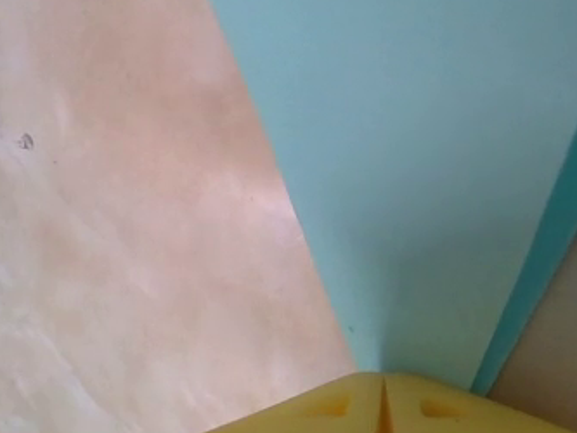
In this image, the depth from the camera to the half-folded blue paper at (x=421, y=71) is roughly 7.6 cm.
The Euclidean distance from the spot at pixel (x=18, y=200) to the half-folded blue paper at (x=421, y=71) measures 10.8 cm.
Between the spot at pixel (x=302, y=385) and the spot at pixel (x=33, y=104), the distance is 7.9 cm.
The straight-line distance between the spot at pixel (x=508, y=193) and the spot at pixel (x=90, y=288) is 9.6 cm.
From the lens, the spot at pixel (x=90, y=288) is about 14.3 cm away.
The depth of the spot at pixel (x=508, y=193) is 7.3 cm.
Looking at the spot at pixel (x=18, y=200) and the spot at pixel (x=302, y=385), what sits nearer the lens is the spot at pixel (x=302, y=385).
